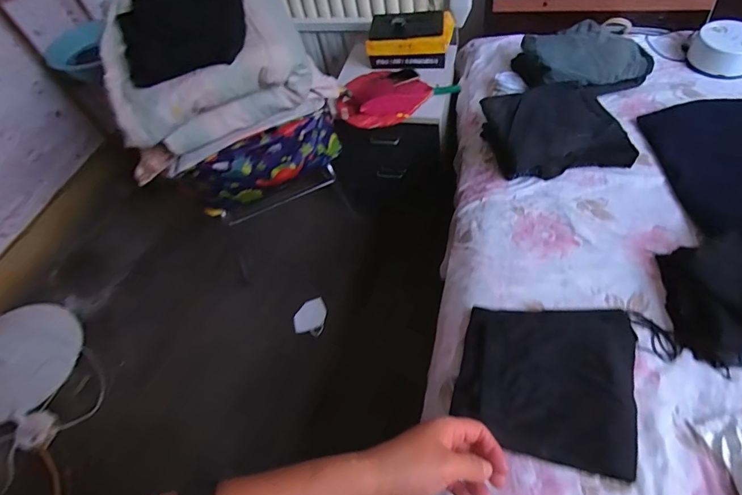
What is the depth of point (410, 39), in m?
1.45
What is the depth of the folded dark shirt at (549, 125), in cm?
122.4
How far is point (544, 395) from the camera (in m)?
0.80
